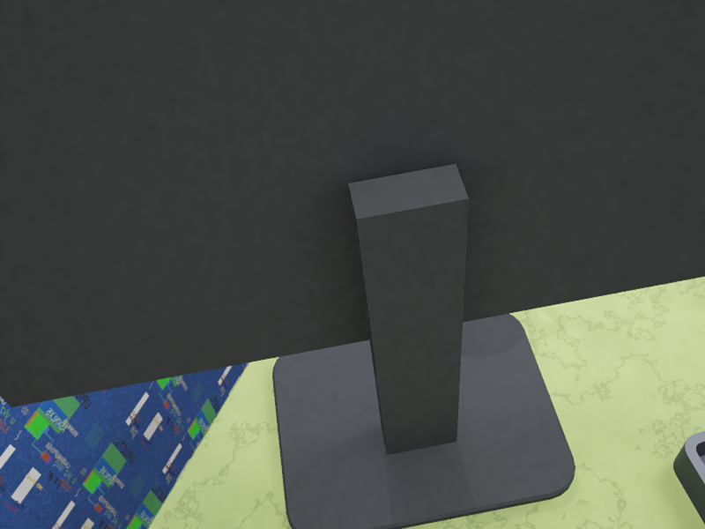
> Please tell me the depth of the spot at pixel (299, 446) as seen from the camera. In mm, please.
about 560 millimeters
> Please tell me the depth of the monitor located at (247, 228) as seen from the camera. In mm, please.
about 371 millimeters
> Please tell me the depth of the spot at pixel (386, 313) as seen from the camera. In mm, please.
about 403 millimeters
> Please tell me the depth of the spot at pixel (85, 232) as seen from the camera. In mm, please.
about 354 millimeters
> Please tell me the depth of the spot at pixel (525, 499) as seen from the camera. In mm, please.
about 519 millimeters
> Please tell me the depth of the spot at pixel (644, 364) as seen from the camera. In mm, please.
about 588 millimeters
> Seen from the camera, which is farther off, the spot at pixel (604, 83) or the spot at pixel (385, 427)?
the spot at pixel (385, 427)
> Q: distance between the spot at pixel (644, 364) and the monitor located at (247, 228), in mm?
about 382 millimeters
